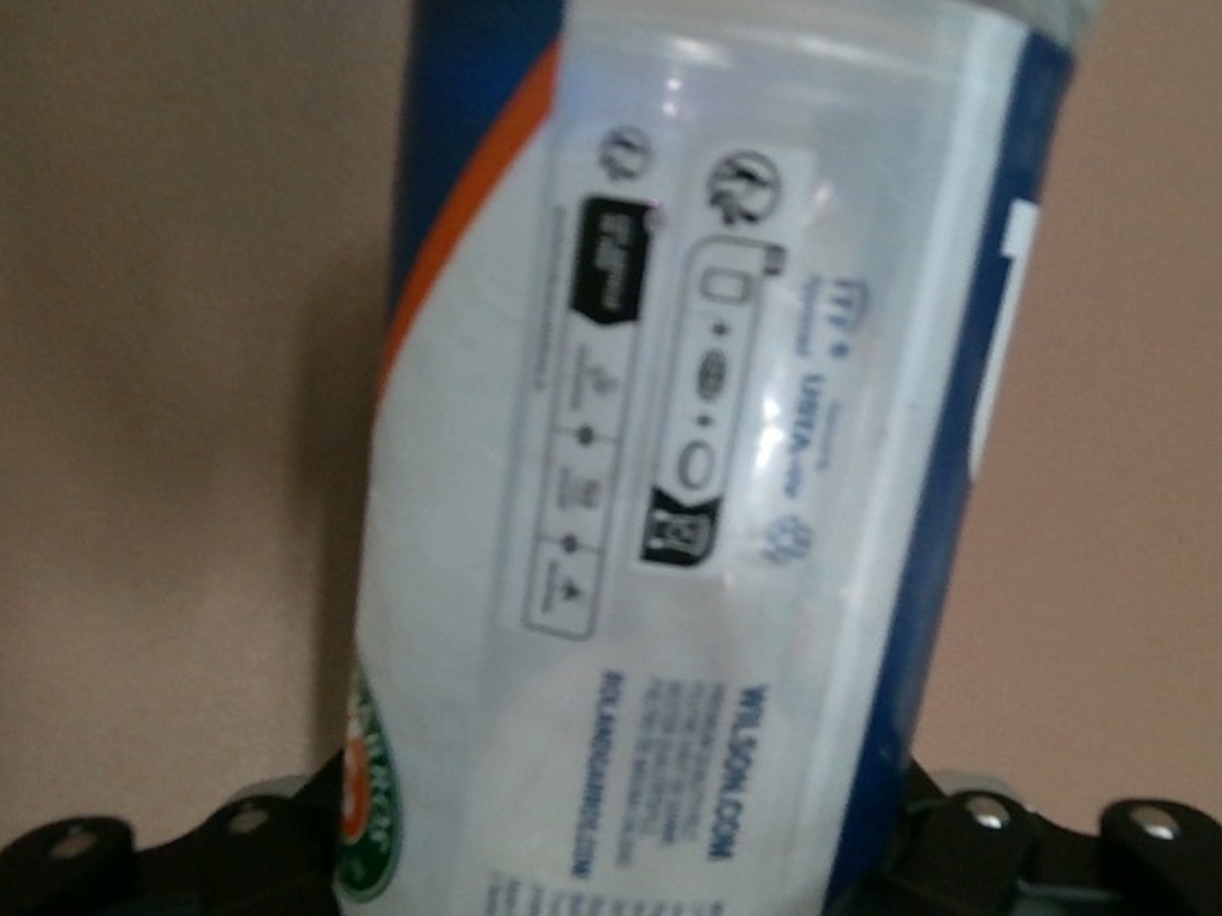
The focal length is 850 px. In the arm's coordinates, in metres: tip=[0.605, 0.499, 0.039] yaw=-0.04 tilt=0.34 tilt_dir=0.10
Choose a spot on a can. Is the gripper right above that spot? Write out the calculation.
Can: at (702, 414)
Spot straight below the gripper: (583, 635)
Gap right in the image ≈ -0.015 m (as if seen from straight overhead; perspective puts the point's pixel right of the landing spot)
Gap up in the image ≈ 0.063 m
Image right, in the arm's axes = (cos(yaw), sin(yaw)) = (cos(-0.04), sin(-0.04)) = (0.999, -0.040)
Image up, in the arm's axes = (-sin(yaw), cos(yaw)) = (0.040, 0.999)
Move = gap right × image right + gap up × image up = -0.015 × (0.999, -0.040) + 0.063 × (0.040, 0.999) = (-0.012, 0.064) m
New position = tip + move = (0.605, 0.499) + (-0.012, 0.064) = (0.593, 0.563) m
Length of the move = √((-0.012)² + 0.064²) = 0.065 m
Lined up (within 0.02 m)? 0.065 ≥ 0.02, so no
